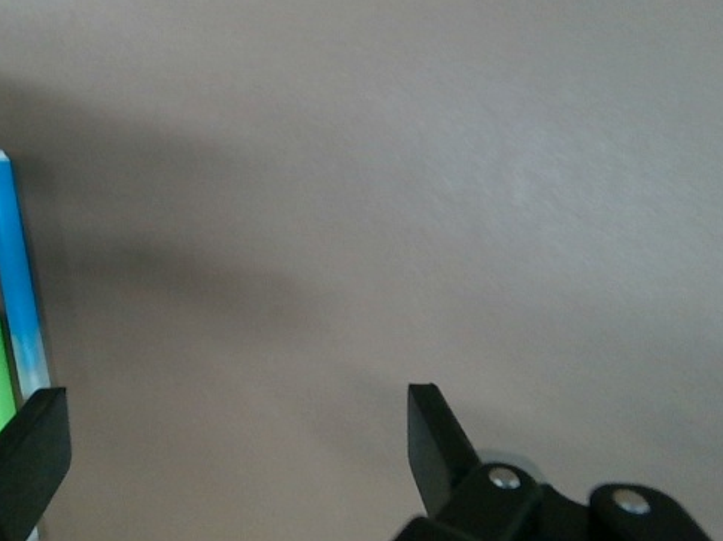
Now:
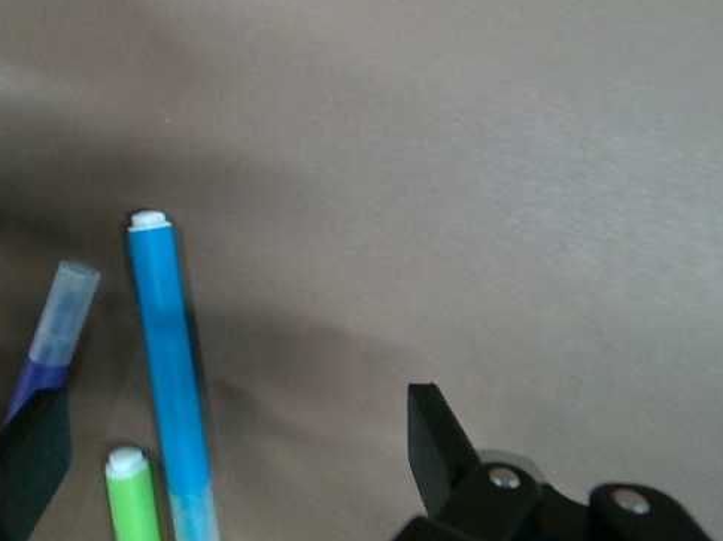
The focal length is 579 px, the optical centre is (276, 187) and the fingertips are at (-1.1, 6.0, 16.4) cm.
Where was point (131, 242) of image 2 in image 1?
out of view
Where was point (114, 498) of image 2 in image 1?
out of view
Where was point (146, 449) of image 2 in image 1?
out of view
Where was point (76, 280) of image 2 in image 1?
out of view
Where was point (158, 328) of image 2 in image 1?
out of view
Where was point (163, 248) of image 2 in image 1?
[3, 176]
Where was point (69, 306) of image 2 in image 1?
out of view
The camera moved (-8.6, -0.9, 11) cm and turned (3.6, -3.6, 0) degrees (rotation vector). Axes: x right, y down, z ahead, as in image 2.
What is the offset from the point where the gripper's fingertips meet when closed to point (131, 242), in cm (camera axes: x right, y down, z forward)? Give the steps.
Same point in image 1: out of view, so can't triangulate
Depth by eye ≈ 20.3 cm
Right of the camera = (x - centre x) * depth / focal length = (131 - 276) * 20.3 / 579 = -5.1 cm
Down from the camera = (y - centre y) * depth / focal length = (242 - 187) * 20.3 / 579 = 1.9 cm
Offset = (right, down, depth) - fingertips = (-5.1, 1.9, 20.3) - (-1.1, 6.0, 16.4) = (-4.0, -4.1, 3.9) cm
Would closing now pinch that exact spot? no
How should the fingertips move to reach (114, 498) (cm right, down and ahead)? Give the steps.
Same point in image 1: out of view, so can't triangulate
Depth by eye ≈ 20.2 cm
Right of the camera ≈ -5.7 cm
Down from the camera ≈ 11.0 cm
Offset = (right, down, depth) - fingertips = (-5.7, 11.0, 20.2) - (-1.1, 6.0, 16.4) = (-4.6, 5.0, 3.8) cm
Would closing now pinch that exact spot? no
